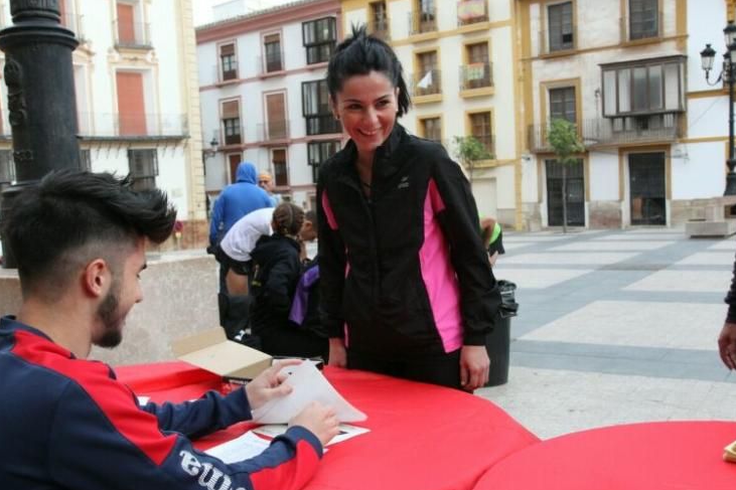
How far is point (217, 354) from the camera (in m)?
2.34
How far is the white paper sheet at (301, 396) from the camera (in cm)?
176.5
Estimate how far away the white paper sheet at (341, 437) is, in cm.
175.3
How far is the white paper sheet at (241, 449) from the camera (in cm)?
164.1
